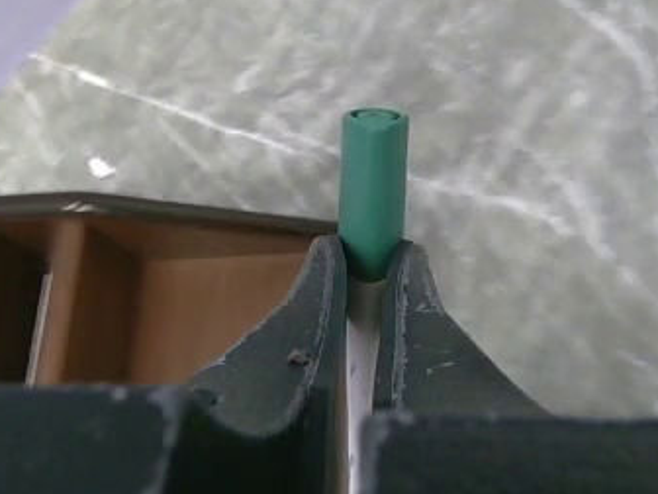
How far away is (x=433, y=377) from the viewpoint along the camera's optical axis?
8.4cm

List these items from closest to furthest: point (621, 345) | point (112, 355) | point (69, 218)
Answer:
point (69, 218), point (112, 355), point (621, 345)

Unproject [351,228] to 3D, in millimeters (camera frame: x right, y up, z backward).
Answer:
(4, 3, -138)

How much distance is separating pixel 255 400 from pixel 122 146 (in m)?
0.37

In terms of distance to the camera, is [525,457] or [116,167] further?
[116,167]

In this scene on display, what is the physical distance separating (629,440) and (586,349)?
320 millimetres

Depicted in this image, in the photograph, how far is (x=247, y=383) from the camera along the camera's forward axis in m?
0.08

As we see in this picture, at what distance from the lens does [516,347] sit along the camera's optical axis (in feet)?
1.12

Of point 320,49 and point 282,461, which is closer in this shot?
point 282,461

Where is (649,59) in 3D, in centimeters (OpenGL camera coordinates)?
(16.3, 9.5, -36.9)

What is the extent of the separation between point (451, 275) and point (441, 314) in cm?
25.7

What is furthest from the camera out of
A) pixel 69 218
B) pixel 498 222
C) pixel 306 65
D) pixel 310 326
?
pixel 306 65

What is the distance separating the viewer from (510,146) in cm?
37.2

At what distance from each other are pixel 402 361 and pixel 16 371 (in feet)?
0.75

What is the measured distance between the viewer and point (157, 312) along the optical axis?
0.29m

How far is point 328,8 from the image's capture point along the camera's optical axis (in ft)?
1.39

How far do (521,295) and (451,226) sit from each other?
4.7cm

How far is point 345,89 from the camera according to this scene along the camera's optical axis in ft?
1.32

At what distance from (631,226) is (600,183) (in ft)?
0.08

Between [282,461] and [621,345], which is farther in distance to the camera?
[621,345]

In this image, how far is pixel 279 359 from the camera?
91 millimetres

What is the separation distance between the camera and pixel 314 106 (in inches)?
15.90

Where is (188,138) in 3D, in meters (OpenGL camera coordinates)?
(-0.074, 0.058, -0.415)
